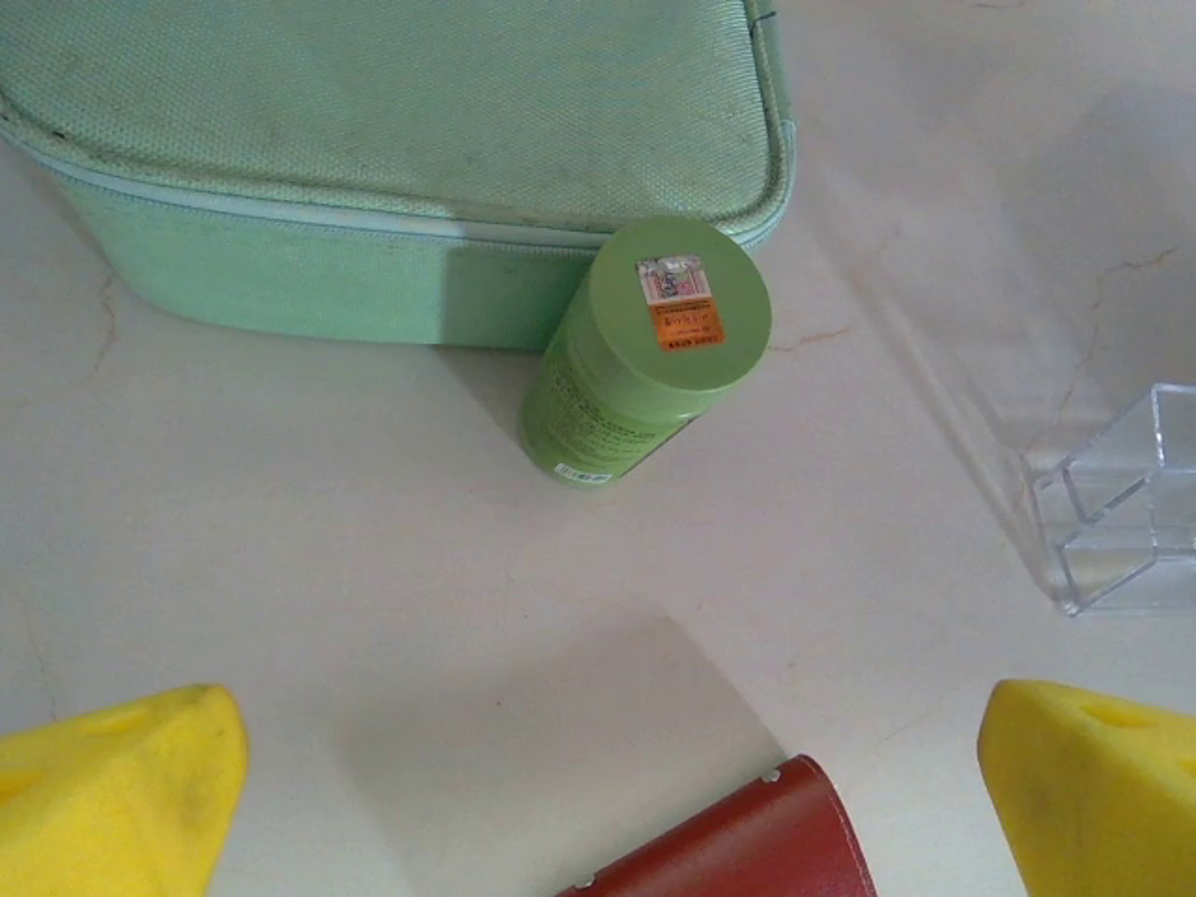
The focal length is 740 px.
**Question:** Can I get the width of the green bottle seen at (645, 346) (m)? Leave out the unit.
**Answer:** 0.045

**Question:** Please estimate how far the green bottle seen at (645, 346) lies from the pale green pouch seen at (393, 150). In m, please. Leave out the unit.
**Answer:** 0.085

